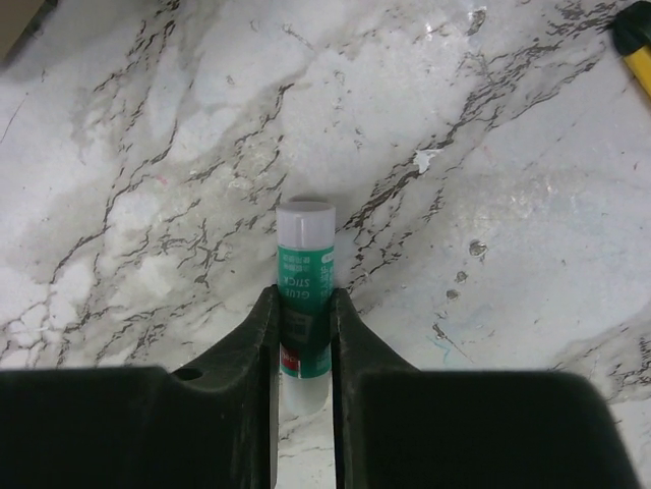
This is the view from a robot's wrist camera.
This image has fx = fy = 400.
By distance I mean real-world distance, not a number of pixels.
> Q: distance between pixel (498, 122) and pixel (156, 363)? Use a full sentence.
Pixel (156, 363) lies at a distance from pixel (498, 122) of about 16.1 cm.
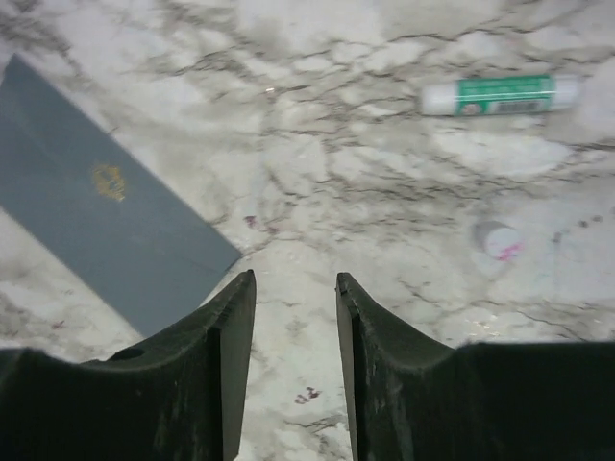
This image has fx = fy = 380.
> Q: distance between pixel (70, 233) and pixel (558, 79)? Use a full sentence.
Pixel (558, 79) lies at a distance from pixel (70, 233) of about 34.4 cm.
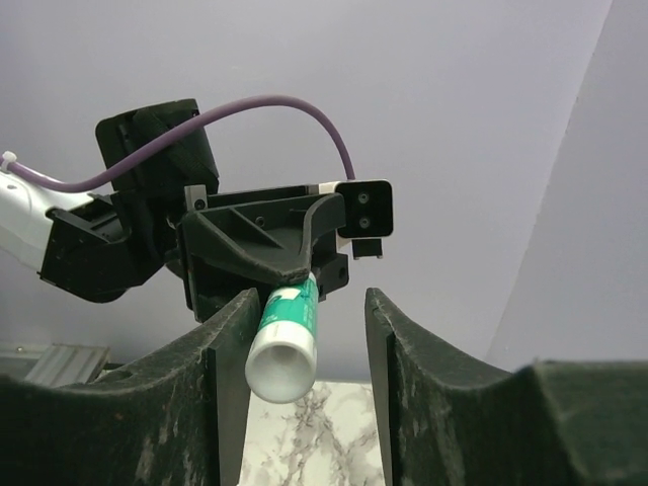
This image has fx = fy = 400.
> Q: distance between pixel (360, 112) and pixel (178, 319)? Use a full sentence.
Pixel (178, 319) lies at a distance from pixel (360, 112) of about 47.8 cm.
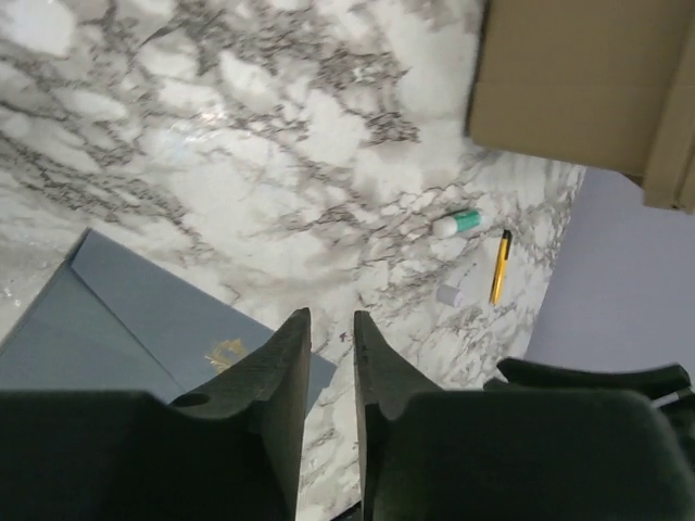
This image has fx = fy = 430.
> Q: distance between pixel (584, 384) and pixel (512, 49)? Use a full sentence.
Pixel (512, 49) lies at a distance from pixel (584, 384) of about 26.9 cm.
